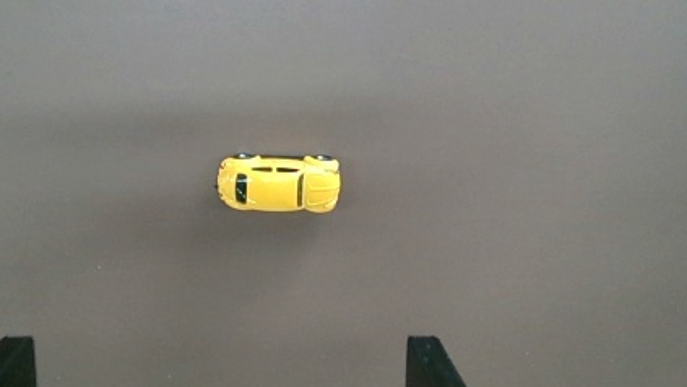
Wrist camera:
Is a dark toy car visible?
no

